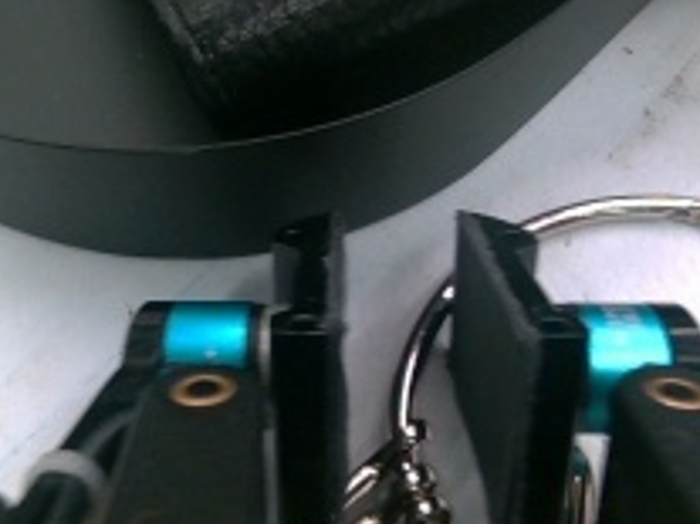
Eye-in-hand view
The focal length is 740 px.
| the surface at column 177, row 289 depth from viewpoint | 12 centimeters. |
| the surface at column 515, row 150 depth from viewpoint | 13 centimeters. |
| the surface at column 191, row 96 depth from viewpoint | 13 centimeters. |
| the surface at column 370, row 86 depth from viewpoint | 10 centimeters. |
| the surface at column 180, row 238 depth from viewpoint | 11 centimeters. |
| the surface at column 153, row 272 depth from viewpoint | 12 centimeters. |
